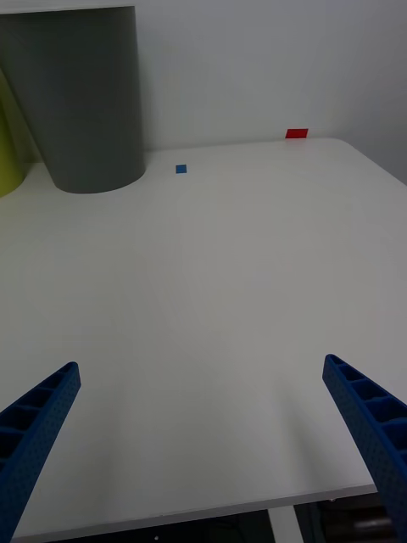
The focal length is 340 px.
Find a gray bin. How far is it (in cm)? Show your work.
Position in the image: (80, 103)
Opposite edges: (19, 105), (140, 97)
Span in the image = sqrt((140 - 19)**2 + (105 - 97)**2) = 121 px
Actual span ~ 15.7 cm
Depth = focal length * actual span / span in the image = 340 * 15.7 / 121 = 44.1 cm
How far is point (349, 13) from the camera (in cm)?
50.1
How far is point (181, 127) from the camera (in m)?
0.587
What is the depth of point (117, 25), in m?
0.377
